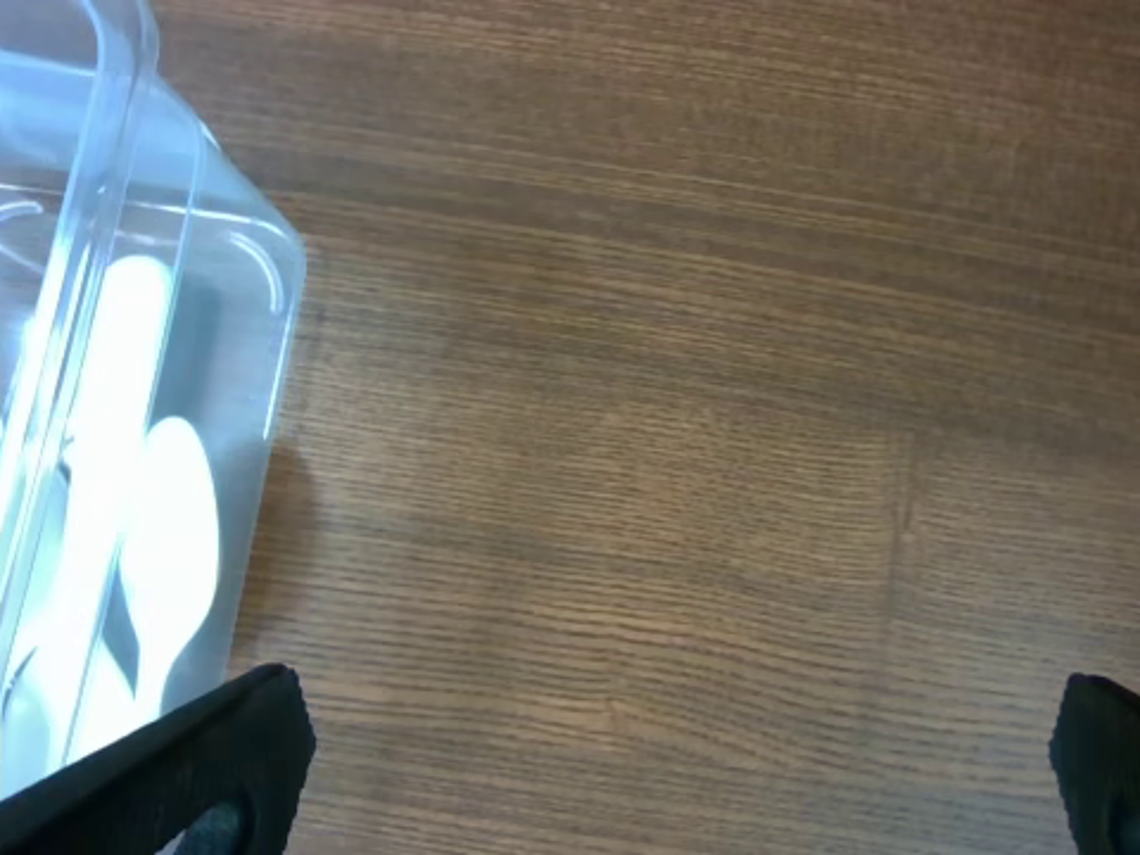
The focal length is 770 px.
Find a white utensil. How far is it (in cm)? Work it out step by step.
Location: (172, 535)
Edges: (169, 419), (169, 670)
Size in the image = 670 - 419 = 251 px
Actual size ~ 6.6 cm
Depth = focal length * actual size / size in the image = 770 * 6.6 / 251 = 20.2 cm
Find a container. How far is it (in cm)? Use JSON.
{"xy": [86, 188], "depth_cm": 13.1}
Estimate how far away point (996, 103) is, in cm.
25.0
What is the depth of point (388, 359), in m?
0.228
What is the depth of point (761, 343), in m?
0.235
